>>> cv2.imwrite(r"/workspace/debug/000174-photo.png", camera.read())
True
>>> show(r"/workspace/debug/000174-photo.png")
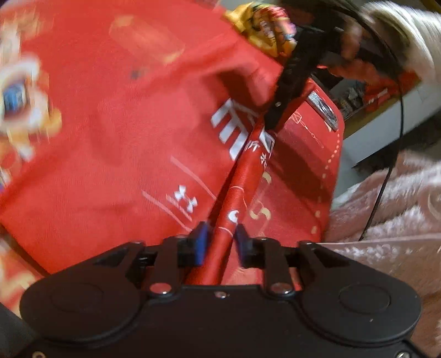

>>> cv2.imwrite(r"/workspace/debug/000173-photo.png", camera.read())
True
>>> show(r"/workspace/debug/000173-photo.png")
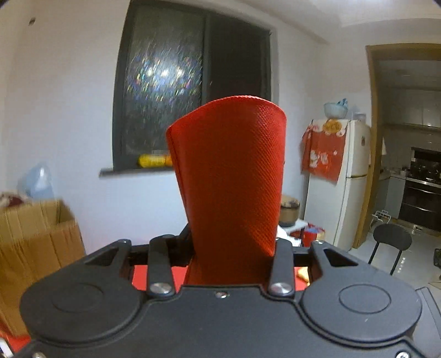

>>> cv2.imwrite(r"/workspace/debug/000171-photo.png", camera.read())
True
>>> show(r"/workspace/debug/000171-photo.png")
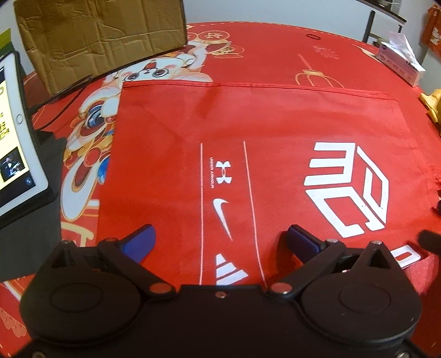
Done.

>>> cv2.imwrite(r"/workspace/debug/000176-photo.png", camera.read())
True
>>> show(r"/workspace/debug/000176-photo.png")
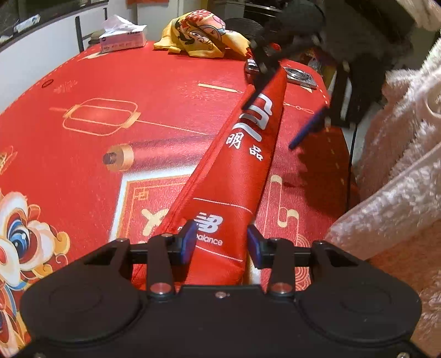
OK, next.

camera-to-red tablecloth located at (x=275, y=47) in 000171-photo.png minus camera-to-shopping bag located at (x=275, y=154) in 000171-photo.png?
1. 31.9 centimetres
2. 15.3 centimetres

2

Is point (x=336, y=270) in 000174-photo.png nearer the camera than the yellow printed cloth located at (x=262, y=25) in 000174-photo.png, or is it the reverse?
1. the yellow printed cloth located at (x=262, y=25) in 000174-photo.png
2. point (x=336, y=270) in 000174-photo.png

2

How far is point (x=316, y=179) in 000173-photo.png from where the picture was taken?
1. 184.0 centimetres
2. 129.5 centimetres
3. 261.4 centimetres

1

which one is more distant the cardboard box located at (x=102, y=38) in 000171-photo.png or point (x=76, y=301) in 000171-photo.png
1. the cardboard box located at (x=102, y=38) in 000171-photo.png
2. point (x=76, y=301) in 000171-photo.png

1

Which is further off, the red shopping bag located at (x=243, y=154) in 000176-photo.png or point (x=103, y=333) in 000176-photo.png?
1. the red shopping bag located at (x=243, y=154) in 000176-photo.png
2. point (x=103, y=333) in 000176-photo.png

1

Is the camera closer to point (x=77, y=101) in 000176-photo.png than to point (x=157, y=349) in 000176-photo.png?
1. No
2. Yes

1

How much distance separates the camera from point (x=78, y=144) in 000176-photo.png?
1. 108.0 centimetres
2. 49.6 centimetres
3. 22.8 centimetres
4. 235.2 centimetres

3

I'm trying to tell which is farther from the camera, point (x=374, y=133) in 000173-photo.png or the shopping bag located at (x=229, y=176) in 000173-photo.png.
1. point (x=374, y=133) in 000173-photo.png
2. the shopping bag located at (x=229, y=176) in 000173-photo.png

1

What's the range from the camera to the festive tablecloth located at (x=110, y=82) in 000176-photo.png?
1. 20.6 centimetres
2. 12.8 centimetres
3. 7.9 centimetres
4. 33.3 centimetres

4

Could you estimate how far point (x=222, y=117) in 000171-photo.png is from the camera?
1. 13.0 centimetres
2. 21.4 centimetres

2

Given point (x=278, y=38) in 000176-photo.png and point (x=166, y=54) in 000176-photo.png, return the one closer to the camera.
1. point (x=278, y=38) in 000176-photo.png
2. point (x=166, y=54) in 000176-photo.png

1

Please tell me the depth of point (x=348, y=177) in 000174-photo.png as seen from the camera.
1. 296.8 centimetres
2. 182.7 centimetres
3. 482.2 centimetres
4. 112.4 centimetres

2

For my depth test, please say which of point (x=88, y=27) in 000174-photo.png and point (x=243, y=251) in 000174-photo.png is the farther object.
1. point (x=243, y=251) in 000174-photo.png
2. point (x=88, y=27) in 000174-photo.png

2

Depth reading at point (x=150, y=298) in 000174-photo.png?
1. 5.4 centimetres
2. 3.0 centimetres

1

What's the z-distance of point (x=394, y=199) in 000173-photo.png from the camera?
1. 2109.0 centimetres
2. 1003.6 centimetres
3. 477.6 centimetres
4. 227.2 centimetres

4

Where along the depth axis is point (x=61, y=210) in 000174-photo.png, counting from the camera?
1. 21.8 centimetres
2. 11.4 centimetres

2

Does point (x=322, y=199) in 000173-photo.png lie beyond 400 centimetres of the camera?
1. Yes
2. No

2

